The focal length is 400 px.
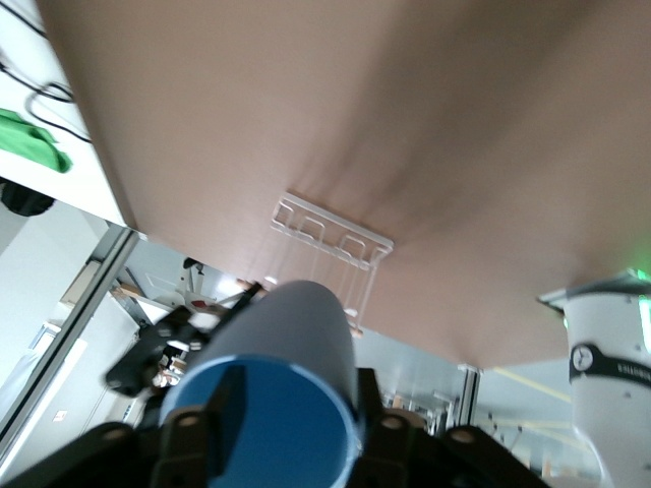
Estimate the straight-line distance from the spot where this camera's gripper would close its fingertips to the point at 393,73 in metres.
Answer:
0.374

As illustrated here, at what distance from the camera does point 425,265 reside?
0.777m

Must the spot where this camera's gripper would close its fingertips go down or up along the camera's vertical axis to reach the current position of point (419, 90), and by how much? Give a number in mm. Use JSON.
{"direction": "up", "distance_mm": 233}

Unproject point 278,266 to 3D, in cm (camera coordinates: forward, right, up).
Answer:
(102.6, -13.0, -5.5)

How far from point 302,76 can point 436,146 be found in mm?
189

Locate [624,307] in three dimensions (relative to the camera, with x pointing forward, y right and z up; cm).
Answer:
(61.7, 46.8, -9.8)

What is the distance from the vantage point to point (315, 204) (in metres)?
0.713

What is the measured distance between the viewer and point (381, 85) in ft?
1.477

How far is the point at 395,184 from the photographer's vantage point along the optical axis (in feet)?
1.948

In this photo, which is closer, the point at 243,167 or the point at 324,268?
the point at 243,167

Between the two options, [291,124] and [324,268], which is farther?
[324,268]

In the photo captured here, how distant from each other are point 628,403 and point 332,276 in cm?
58.8

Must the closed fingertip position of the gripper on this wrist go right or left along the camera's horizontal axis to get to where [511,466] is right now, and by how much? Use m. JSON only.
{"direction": "right", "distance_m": 0.056}

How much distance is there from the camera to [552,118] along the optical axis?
0.415 m

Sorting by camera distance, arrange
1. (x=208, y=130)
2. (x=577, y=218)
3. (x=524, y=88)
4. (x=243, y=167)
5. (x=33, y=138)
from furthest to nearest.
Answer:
(x=33, y=138) > (x=243, y=167) > (x=208, y=130) > (x=577, y=218) > (x=524, y=88)

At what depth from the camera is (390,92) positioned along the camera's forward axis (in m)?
0.454

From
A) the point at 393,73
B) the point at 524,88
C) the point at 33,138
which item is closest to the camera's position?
the point at 524,88

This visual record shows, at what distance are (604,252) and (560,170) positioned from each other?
192 millimetres

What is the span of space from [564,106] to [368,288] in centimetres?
51.3

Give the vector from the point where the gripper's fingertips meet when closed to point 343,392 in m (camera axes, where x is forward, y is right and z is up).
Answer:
(-0.014, 0.017, 0.004)

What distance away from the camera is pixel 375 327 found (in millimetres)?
1204

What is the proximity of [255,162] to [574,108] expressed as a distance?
0.455m

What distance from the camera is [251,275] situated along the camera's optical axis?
3.762 feet

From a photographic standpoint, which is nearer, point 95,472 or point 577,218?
point 95,472

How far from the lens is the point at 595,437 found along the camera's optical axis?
1.854 feet

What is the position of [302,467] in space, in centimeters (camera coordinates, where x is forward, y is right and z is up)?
(17.8, -1.2, -10.1)

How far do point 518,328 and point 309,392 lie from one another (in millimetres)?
830
